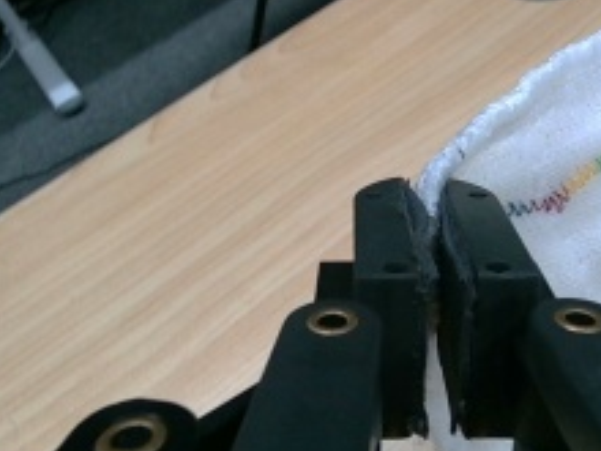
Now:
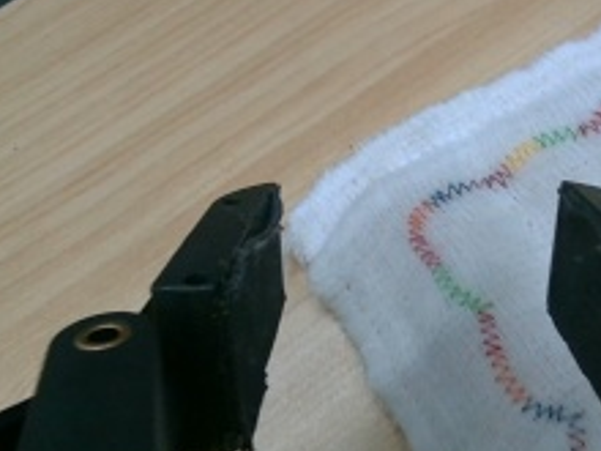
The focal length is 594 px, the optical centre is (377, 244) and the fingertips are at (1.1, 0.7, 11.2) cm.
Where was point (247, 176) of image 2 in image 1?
[265, 305]
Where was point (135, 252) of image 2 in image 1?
[185, 369]
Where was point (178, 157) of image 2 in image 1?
[209, 295]
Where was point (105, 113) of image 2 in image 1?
[144, 266]
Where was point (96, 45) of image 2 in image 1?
[130, 213]
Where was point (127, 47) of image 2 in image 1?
[155, 214]
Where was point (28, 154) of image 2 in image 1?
[84, 302]
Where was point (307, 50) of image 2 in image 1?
[298, 209]
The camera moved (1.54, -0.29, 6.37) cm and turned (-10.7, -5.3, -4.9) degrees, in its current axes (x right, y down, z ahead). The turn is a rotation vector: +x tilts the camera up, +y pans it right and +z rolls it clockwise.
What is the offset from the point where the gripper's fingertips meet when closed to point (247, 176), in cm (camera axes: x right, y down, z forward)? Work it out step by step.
In image 1: (265, 305)
Lens distortion: small
With the camera's turn undone = (265, 305) rotated by (10.7, 5.3, 4.9) degrees = (321, 186)
Parallax in x = 321 − 247 = 74 px
Pixels from centre = 321 − 377 = -56 px
Depth = (focal length × move right − pixels from centre × move ahead) ÷ parallax = (594 × 1.54 − (-56) × 6.37) ÷ 74 = (914.76 − (-356.72)) ÷ 74 = 1271.48 ÷ 74 = 17.2 cm
Right of the camera = (x − centre x) × depth ÷ focal length = (247 − 377) × 17.2 ÷ 594 = -3.8 cm
Down from the camera = (y − centre y) × depth ÷ focal length = (176 − 244) × 17.2 ÷ 594 = -2.0 cm
Offset = (right, down, depth) − fingertips = (-3.8, -2.0, 17.2) − (1.1, 0.7, 11.2) = (-4.9, -2.7, 6.0) cm
Is that point where the fingertips would close? no
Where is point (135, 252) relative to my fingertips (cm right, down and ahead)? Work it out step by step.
In image 1: (185, 369)
Lens distortion: small
With the camera's turn undone = (185, 369) rotated by (10.7, 5.3, 4.9) degrees = (242, 241)
Parallax in x = 242 − 135 = 107 px
Pixels from centre = 242 − 377 = -135 px
Depth = (focal length × move right − pixels from centre × move ahead) ÷ parallax = (594 × 1.54 − (-135) × 6.37) ÷ 107 = (914.76 − (-859.95)) ÷ 107 = 1774.71 ÷ 107 = 16.6 cm
Right of the camera = (x − centre x) × depth ÷ focal length = (135 − 377) × 16.6 ÷ 594 = -6.8 cm
Down from the camera = (y − centre y) × depth ÷ focal length = (252 − 244) × 16.6 ÷ 594 = 0.2 cm
Offset = (right, down, depth) − fingertips = (-6.8, 0.2, 16.6) − (1.1, 0.7, 11.2) = (-7.9, -0.5, 5.4) cm
Is that point where the fingertips would close? no
